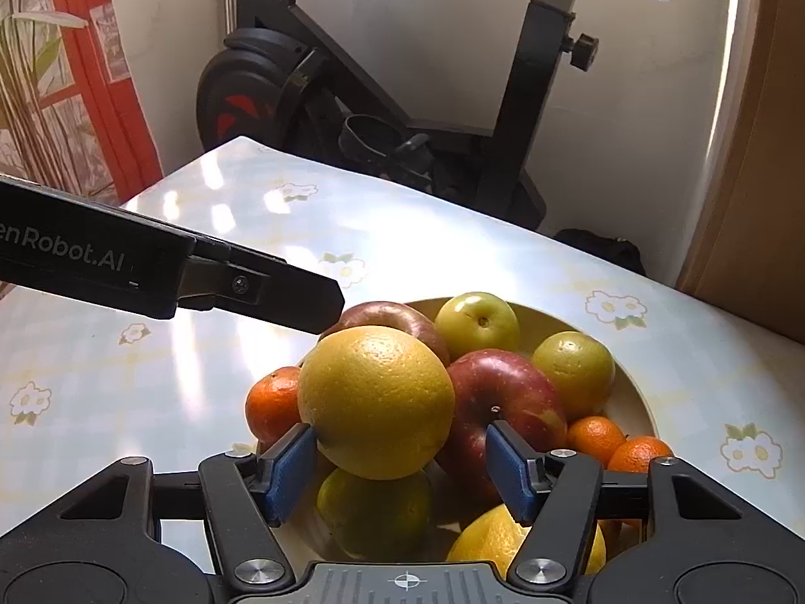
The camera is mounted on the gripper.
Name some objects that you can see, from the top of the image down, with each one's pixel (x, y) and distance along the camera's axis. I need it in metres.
1. red apple: [403, 318]; 0.231 m
2. yellow lemon: [581, 370]; 0.221 m
3. red apple: [490, 385]; 0.189 m
4. yellow lemon: [379, 403]; 0.148 m
5. yellow lemon: [494, 537]; 0.158 m
6. round fruit plate: [305, 538]; 0.201 m

